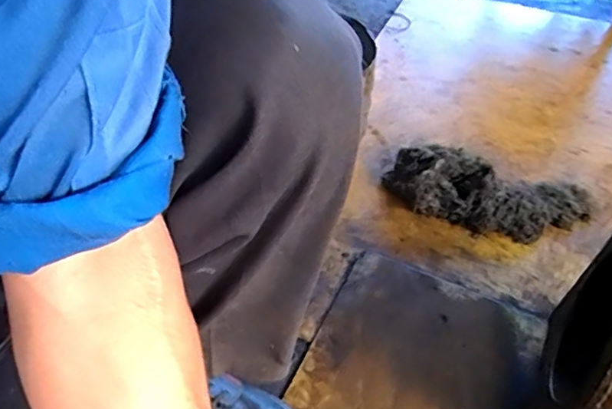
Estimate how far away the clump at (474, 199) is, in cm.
81.7
